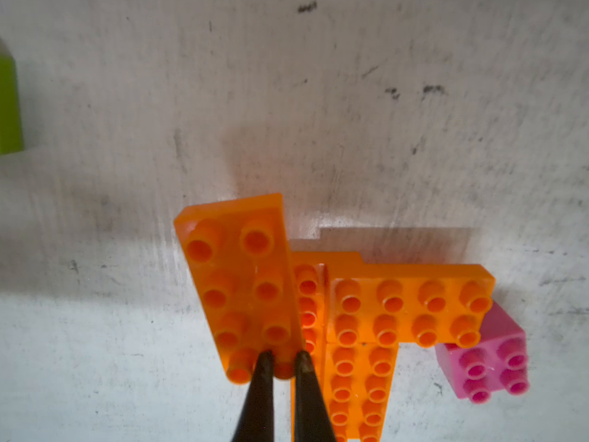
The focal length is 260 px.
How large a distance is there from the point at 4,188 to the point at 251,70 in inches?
4.47

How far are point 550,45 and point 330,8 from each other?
0.264 ft

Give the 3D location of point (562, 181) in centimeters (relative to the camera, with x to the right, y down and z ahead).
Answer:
(11.4, -1.6, 11.7)

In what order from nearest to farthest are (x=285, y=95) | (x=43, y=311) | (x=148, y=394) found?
(x=285, y=95) < (x=43, y=311) < (x=148, y=394)

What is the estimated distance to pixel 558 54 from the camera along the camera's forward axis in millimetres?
99

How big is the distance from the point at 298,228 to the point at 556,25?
0.12 metres

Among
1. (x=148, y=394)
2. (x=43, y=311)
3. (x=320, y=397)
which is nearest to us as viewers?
(x=320, y=397)

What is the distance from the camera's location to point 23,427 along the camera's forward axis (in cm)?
15.8

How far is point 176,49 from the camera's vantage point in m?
0.09

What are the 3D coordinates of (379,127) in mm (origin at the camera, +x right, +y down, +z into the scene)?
(33, -34, 105)

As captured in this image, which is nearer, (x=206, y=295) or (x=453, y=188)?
(x=206, y=295)

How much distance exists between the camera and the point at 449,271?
0.11 metres

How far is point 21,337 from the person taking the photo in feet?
0.44

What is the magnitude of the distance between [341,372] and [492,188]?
0.10 meters

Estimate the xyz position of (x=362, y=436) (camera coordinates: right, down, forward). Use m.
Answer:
(0.033, 0.097, 0.130)

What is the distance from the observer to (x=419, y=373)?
0.15 meters

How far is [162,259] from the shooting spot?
0.397 feet

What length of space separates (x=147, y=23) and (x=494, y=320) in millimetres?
179

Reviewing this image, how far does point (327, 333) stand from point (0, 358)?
0.18 metres

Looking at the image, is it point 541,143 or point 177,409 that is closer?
point 541,143

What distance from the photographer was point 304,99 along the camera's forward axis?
0.10 m

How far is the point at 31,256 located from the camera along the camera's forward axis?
11.8cm
